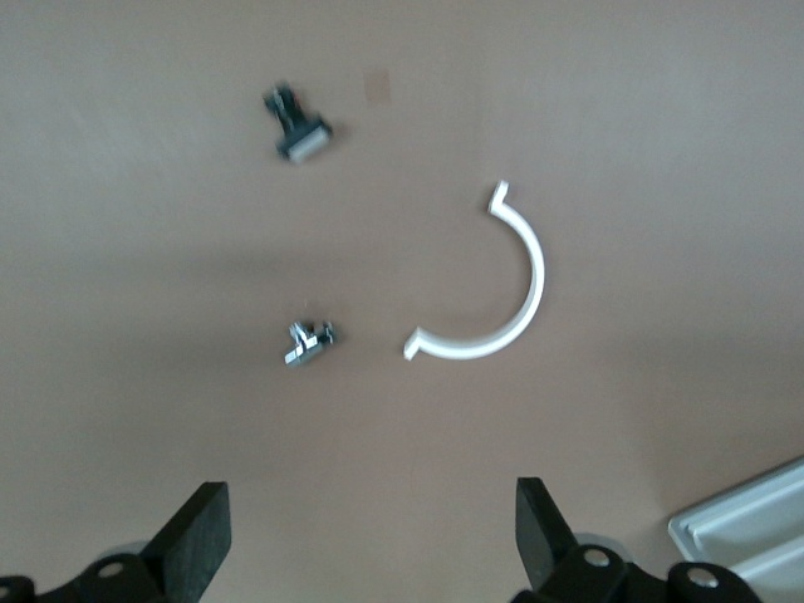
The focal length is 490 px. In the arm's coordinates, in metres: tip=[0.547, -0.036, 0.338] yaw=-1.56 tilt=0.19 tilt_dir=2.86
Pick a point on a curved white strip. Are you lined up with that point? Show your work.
Curved white strip: at (422, 339)
Spot straight below the gripper: (413, 277)
Error right in the image ≈ 0.009 m
Error up in the image ≈ -0.063 m
Image right, in the arm's axes = (cos(yaw), sin(yaw)) = (cos(-1.56), sin(-1.56)) = (0.011, -1.000)
Image up, in the arm's axes = (-sin(yaw), cos(yaw)) = (1.000, 0.011)
Move = error right * image right + error up * image up = 0.009 * (0.011, -1.000) + (-0.063) * (1.000, 0.011) = (-0.063, -0.010) m
Goal = tip + move = (0.547, -0.036) + (-0.063, -0.010) = (0.484, -0.046) m
Length of the move = sqrt((-0.063)^2 + (-0.010)^2) = 0.064 m
Lined up (within 0.02 m)? 0.064 >= 0.02, so no
